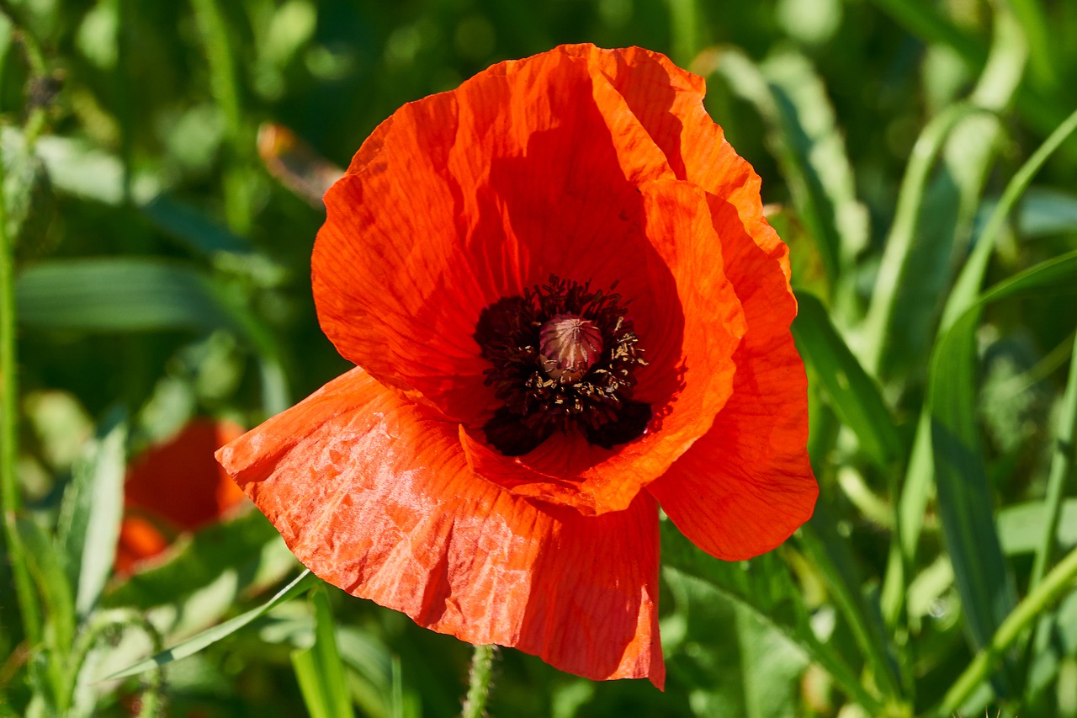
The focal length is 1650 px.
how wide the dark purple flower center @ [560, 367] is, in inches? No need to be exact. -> 1
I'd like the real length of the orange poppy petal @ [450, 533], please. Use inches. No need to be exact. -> 2
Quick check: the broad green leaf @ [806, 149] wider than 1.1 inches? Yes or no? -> No
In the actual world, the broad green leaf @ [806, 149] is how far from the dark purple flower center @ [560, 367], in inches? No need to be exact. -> 4
